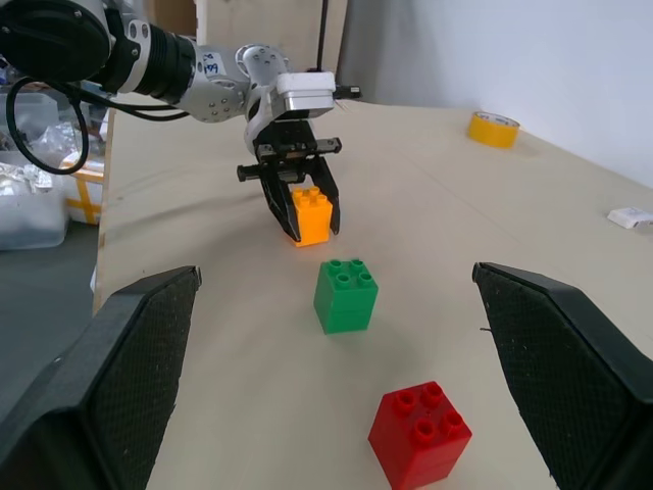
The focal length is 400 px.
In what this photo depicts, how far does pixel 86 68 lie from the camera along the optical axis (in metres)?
0.276

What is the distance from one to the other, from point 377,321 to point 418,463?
0.125m

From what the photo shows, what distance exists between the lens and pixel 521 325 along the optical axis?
8.2 centimetres

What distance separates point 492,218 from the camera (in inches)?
18.71

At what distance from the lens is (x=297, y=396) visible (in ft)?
0.765

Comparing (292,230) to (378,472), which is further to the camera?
(292,230)

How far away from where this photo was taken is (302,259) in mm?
347

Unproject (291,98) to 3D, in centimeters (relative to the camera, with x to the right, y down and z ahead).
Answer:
(-2.2, -11.2, 30.7)

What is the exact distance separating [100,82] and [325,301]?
0.773ft

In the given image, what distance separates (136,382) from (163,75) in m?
0.318

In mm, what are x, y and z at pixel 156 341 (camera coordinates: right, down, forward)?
(-31, 18, 76)

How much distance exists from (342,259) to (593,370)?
0.293 metres

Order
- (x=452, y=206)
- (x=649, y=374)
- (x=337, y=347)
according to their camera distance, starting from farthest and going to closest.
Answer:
(x=452, y=206)
(x=337, y=347)
(x=649, y=374)

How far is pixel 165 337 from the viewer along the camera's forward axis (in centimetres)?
8.0

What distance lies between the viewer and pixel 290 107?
31.0cm

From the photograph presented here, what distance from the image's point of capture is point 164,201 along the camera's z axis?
0.406 meters

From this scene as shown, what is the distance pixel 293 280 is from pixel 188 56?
0.206m

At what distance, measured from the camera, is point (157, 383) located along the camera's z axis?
0.075 meters

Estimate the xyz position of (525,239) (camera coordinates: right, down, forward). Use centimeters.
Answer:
(22.7, -0.6, 44.2)

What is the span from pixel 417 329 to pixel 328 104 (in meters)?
0.187

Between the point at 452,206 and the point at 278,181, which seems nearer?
the point at 278,181

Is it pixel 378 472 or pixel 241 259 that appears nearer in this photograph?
pixel 378 472

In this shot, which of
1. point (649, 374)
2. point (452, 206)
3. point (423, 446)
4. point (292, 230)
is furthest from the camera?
point (452, 206)
